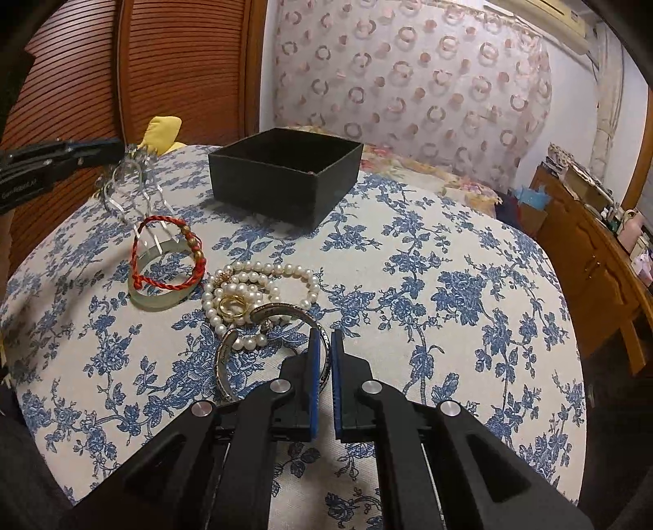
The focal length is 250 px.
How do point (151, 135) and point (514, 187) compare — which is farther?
point (514, 187)

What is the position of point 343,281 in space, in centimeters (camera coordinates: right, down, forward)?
(1.4, 0.5, 19.0)

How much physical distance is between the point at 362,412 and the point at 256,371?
0.271 ft

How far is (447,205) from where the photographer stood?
0.980ft

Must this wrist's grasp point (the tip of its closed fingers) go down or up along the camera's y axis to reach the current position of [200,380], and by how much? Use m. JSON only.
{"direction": "down", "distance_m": 0.025}

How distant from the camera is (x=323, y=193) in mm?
215

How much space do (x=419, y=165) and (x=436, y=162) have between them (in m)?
0.81

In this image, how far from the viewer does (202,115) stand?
878 mm

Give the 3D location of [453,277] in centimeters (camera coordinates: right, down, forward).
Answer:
(11.4, 0.2, 20.4)

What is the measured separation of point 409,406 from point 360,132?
217.5 centimetres

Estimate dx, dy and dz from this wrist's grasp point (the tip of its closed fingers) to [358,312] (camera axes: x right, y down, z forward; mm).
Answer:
(22, -11, 41)

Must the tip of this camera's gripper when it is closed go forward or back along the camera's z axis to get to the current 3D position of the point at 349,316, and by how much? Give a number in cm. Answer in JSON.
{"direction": "forward", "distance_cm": 3.8}

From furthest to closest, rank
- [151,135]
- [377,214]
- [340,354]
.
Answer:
[151,135] > [377,214] > [340,354]

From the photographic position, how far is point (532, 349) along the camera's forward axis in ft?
0.50

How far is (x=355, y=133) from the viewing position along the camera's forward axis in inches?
73.55

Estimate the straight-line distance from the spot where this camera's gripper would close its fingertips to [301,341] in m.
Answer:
0.03

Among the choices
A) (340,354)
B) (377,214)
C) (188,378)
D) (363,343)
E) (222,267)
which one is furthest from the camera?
(377,214)

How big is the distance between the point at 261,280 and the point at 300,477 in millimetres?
131

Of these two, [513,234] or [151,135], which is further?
[151,135]

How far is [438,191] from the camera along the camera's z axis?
3.294 ft

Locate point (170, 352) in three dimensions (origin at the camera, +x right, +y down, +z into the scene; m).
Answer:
(-0.098, 0.050, 0.133)

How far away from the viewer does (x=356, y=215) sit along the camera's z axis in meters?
0.26

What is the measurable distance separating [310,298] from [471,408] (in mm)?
132

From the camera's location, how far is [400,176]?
1061 mm

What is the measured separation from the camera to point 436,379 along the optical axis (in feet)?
0.45

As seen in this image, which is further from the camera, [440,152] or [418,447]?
[440,152]

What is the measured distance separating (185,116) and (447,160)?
1.85 m
